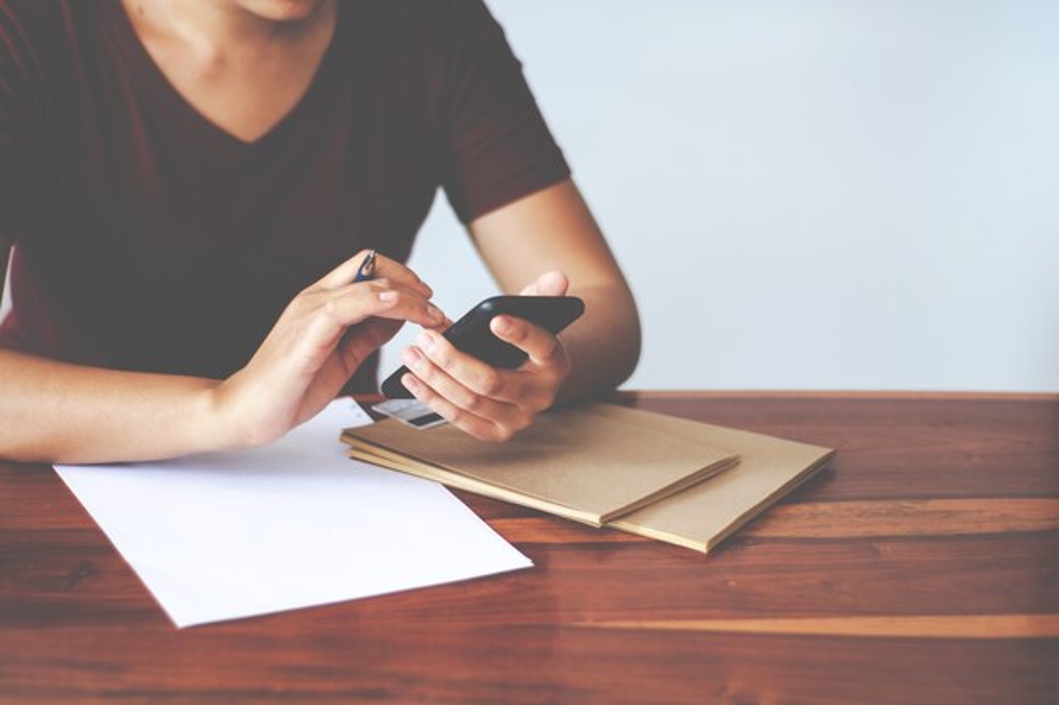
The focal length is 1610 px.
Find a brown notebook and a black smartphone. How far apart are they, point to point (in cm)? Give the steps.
Brown notebook: pixel (552, 462), depth ≈ 97.2 cm
Black smartphone: pixel (488, 342), depth ≈ 95.5 cm
Difference in the image plane ≈ 8.2 cm
Depth difference = 97.2 - 95.5 = 1.7 cm
Distance = √(difference in the image plane² + depth difference²) = √(8.2² + 1.7²) = 8.4 cm
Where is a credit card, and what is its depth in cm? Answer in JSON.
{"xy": [410, 413], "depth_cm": 105.3}
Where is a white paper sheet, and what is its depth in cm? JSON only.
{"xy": [283, 524], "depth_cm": 88.9}
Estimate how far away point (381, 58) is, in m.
1.287
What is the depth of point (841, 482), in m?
0.983
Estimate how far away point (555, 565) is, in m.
0.857
